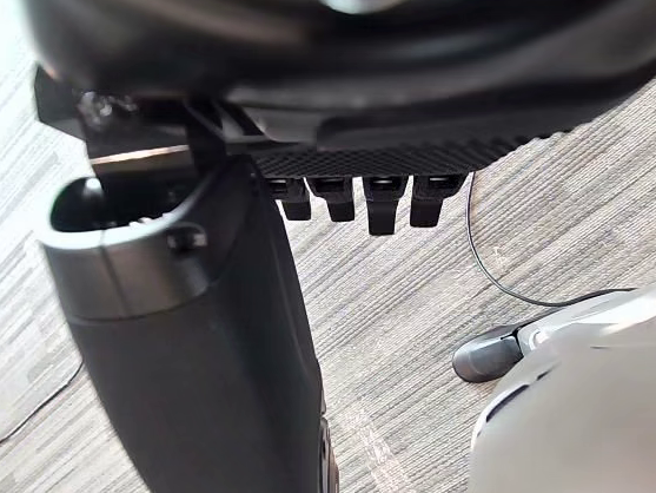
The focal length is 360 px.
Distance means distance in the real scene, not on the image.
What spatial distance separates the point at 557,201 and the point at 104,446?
978mm

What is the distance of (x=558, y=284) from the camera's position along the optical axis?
512 millimetres

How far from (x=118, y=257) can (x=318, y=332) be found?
0.604 m

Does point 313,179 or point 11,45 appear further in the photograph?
point 11,45

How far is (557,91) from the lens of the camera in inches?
1.90

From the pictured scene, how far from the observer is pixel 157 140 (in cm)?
4.7

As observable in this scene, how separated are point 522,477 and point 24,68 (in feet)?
4.588

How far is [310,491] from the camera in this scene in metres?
0.069

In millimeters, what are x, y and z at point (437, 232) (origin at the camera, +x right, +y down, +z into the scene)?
(181, -22, 582)

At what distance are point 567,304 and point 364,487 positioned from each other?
1.400ft

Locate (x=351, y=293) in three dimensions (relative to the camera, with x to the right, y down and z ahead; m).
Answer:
(0.041, 0.082, 0.615)

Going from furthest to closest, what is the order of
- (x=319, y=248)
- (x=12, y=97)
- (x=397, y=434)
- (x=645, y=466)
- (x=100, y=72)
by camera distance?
(x=12, y=97) > (x=319, y=248) > (x=397, y=434) > (x=645, y=466) > (x=100, y=72)

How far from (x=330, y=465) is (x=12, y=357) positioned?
1137 mm

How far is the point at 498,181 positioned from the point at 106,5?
0.609 metres

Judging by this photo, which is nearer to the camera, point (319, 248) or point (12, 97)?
point (319, 248)

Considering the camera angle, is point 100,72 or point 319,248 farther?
point 319,248

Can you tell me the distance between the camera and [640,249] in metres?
0.485

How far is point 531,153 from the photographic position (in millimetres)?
553

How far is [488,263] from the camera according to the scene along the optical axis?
549mm

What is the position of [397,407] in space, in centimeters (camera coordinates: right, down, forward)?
(11.3, 26.1, 56.2)

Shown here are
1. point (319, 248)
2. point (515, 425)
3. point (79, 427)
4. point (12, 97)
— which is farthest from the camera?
point (12, 97)

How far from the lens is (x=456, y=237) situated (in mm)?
571

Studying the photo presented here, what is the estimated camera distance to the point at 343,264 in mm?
628
